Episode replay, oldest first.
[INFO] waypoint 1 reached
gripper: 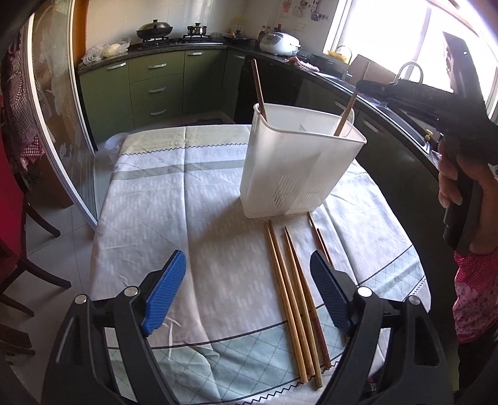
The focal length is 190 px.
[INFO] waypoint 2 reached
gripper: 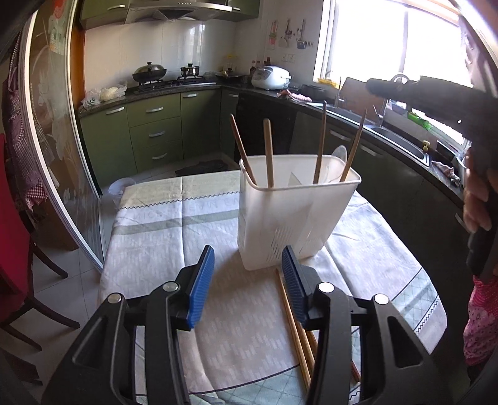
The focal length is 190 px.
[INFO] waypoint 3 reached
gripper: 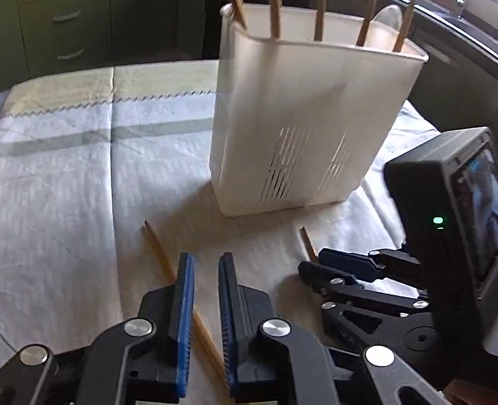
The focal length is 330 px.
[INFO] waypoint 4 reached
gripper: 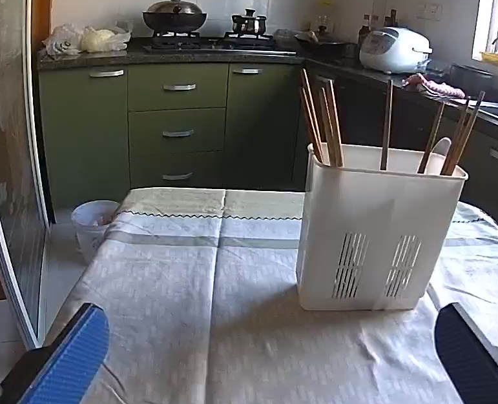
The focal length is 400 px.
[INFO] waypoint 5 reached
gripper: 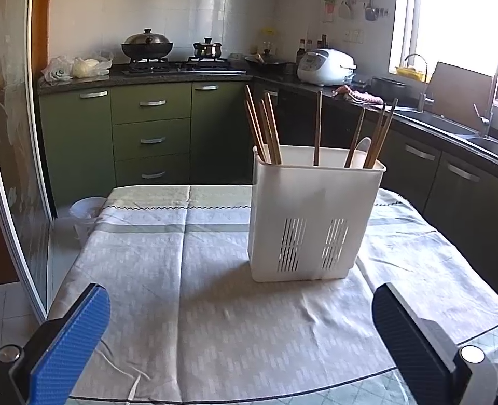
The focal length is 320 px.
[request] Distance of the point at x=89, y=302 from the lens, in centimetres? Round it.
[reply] Around 9 cm
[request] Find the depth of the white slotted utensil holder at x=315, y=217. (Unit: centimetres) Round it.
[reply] Around 35 cm
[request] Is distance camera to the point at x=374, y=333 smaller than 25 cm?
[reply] No
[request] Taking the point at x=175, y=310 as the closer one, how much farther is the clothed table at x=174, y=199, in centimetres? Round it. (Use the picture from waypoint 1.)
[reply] Around 10 cm
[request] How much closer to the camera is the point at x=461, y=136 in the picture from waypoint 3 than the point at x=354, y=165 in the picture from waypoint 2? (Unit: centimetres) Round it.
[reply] 73 cm
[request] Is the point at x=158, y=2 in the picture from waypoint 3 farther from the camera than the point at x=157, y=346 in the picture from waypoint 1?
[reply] Yes
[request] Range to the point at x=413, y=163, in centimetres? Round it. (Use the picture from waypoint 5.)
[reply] Around 103 cm
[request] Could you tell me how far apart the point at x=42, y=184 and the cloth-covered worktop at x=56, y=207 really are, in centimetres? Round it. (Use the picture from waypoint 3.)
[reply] Around 3 cm
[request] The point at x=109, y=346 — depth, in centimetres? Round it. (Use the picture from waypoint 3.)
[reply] Around 7 cm
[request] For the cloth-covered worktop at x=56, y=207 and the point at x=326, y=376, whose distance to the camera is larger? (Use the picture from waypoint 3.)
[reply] The cloth-covered worktop at x=56, y=207
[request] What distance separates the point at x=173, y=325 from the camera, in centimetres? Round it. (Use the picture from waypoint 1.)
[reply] Around 18 cm
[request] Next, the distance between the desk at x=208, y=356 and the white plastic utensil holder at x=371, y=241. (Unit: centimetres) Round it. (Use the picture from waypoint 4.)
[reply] Around 18 cm
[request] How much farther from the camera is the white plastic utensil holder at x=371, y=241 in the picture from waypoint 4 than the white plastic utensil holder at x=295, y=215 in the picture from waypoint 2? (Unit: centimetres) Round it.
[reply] 14 cm
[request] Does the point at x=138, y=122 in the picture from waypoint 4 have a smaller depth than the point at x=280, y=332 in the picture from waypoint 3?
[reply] No
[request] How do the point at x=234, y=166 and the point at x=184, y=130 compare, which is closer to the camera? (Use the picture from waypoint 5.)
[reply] The point at x=184, y=130
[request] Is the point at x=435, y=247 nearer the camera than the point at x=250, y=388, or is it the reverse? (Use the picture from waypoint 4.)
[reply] The point at x=250, y=388
